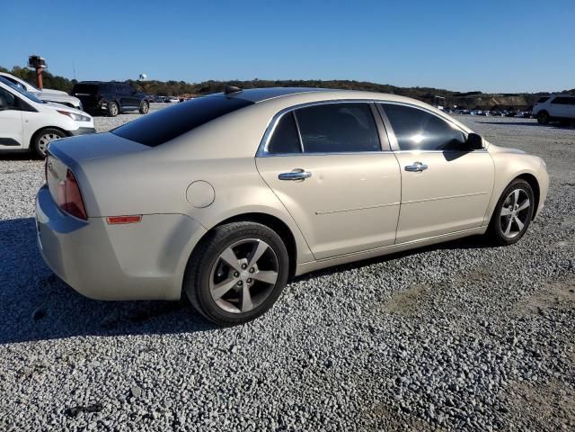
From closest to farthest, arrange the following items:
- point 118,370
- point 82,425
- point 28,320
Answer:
1. point 82,425
2. point 118,370
3. point 28,320

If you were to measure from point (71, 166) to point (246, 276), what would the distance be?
129cm

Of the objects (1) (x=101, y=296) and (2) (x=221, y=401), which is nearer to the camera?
(2) (x=221, y=401)

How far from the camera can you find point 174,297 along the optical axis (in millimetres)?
3059

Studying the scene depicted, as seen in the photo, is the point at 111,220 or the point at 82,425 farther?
the point at 111,220

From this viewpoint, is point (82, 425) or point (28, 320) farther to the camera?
point (28, 320)

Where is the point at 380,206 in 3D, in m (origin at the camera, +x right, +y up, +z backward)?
(0.74, 0.07, -3.75)

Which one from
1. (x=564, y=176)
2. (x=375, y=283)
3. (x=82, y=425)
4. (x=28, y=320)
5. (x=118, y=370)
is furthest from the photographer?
(x=564, y=176)

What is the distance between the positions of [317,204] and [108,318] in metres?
1.67

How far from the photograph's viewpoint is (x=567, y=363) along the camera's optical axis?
286cm

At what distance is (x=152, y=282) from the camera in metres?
2.94

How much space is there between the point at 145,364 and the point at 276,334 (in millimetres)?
844

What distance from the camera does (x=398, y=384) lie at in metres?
2.62

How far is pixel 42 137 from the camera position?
9211mm

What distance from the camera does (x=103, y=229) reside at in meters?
2.74

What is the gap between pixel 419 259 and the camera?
4492mm

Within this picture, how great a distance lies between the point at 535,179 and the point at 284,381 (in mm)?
3827

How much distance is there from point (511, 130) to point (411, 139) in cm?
2253

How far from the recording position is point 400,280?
4012mm

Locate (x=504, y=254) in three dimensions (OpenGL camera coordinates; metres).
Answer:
(2.16, -0.38, -4.71)

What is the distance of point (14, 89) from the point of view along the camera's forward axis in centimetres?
911

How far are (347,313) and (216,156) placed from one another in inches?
57.6

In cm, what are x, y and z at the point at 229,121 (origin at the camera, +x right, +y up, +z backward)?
(-40, 64, -324)
